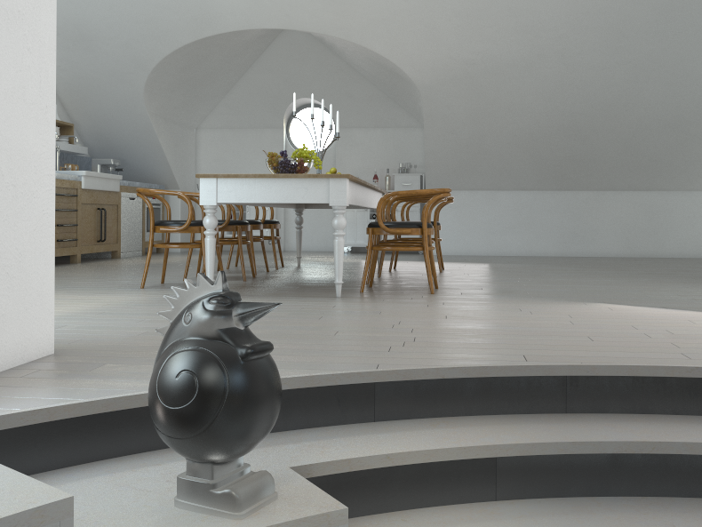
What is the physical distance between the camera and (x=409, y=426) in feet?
8.72

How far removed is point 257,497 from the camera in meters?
1.91

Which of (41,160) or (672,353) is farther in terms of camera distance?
(672,353)

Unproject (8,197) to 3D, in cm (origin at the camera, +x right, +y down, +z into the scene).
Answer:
(-115, -22, 266)

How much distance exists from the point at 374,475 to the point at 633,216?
365 inches

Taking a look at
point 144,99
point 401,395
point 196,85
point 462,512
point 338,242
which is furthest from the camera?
point 196,85

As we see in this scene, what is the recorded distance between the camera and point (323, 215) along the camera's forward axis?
39.6 ft

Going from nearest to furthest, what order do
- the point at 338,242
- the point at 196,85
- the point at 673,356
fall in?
the point at 673,356
the point at 338,242
the point at 196,85

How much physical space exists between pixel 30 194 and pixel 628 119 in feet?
27.1

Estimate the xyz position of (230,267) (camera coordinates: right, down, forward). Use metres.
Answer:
(-1.24, 0.03, 8.18)

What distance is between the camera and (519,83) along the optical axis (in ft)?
30.1

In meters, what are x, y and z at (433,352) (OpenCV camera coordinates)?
(0.32, 0.34, 3.07)

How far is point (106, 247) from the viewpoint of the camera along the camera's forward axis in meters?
9.35

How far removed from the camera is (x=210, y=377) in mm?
1810

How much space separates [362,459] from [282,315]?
195cm

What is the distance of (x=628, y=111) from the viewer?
9435 mm

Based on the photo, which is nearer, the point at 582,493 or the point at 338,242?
the point at 582,493

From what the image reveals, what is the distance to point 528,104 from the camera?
9.46m

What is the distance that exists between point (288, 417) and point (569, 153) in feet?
27.5

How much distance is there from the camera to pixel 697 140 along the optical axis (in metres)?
9.77

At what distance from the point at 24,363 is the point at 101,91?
25.4 feet

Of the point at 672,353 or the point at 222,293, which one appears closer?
the point at 222,293

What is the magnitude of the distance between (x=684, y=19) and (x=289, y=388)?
7419 millimetres
